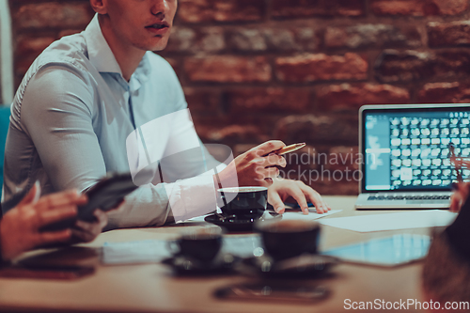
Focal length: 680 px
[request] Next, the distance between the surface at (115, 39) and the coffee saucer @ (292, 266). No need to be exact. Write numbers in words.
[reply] Eighty-two centimetres.
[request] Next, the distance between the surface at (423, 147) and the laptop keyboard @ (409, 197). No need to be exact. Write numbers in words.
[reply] Thirteen centimetres.
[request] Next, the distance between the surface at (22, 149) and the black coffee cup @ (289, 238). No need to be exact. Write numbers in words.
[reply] Seventy-three centimetres.
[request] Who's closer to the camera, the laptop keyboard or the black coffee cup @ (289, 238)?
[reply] The black coffee cup.
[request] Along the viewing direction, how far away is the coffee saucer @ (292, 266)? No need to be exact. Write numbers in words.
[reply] Ninety-eight centimetres.
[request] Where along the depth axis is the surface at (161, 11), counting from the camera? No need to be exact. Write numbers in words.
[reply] One hundred fifty-two centimetres.
